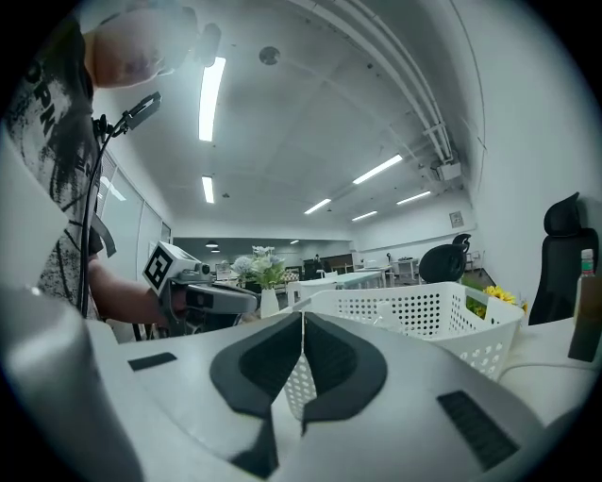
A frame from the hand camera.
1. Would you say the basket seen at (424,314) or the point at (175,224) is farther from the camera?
The point at (175,224).
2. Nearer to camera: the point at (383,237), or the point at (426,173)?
The point at (426,173).
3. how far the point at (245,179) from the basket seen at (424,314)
~4.70m.
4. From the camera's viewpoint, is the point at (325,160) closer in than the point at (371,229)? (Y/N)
Y.
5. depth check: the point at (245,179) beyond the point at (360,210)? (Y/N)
N.
